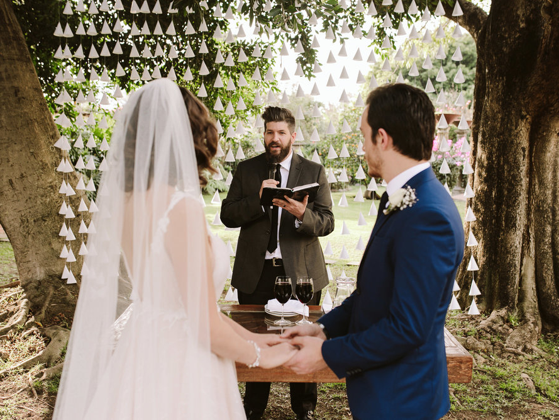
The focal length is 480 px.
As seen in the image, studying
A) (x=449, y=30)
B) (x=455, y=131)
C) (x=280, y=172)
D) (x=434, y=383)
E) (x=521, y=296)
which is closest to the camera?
(x=434, y=383)

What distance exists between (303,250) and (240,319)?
924 millimetres

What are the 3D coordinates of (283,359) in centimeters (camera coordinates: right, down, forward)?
(2, 58, 183)

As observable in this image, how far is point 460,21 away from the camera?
16.4 ft

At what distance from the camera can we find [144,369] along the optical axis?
5.53 ft

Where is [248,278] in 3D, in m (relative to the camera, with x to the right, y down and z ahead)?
(-0.22, 0.48, 3.34)

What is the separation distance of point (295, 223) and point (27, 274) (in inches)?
122

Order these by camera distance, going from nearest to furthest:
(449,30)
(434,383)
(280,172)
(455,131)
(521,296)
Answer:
(434,383)
(280,172)
(521,296)
(449,30)
(455,131)

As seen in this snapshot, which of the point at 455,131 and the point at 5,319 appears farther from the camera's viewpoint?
the point at 455,131

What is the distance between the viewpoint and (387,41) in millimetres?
5211

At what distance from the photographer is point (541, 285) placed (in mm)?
4695

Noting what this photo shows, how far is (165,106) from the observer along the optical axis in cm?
171

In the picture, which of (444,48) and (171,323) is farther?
(444,48)

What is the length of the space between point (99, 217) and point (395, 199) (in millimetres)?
1118

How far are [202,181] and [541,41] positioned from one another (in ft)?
11.7

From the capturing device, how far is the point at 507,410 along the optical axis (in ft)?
11.4

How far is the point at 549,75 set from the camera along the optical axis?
4.10 metres

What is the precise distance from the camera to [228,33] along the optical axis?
13.9 ft

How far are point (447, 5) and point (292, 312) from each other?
3.92m

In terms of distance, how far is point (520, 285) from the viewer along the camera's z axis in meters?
4.68

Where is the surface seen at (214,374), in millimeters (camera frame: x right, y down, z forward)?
(-233, 594, 1720)

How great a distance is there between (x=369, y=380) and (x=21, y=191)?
4209 millimetres

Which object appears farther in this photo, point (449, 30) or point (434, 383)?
point (449, 30)
